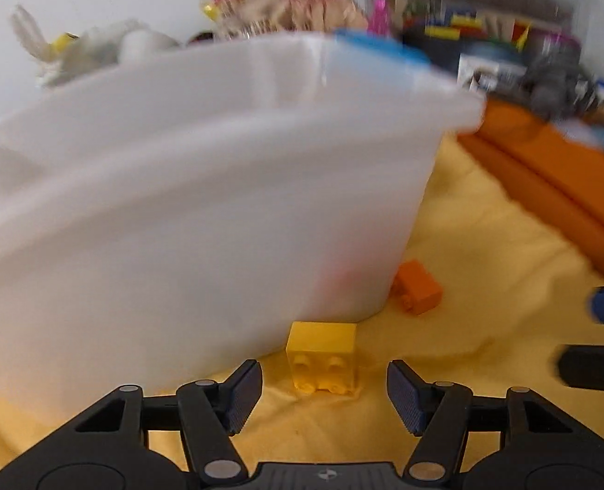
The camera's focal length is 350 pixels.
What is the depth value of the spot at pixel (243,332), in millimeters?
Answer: around 158 mm
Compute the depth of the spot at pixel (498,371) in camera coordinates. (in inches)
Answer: around 6.2 in
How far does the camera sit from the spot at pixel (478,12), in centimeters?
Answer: around 37.8 cm
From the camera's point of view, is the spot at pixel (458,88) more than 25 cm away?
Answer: no
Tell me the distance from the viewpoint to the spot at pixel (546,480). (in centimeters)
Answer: around 4.2 cm
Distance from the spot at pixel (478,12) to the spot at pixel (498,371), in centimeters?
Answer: around 50.0 cm
